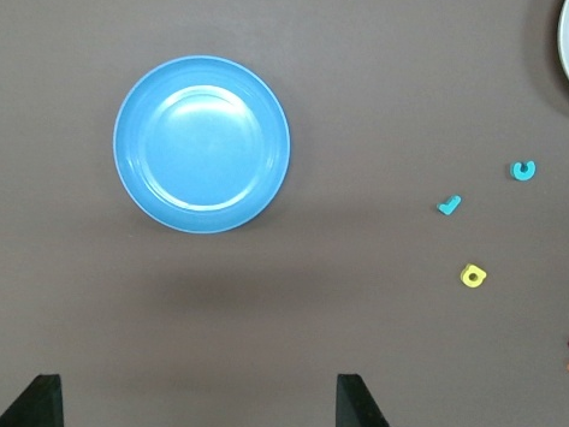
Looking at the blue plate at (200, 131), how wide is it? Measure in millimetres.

196

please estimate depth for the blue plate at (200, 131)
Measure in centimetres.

53.1

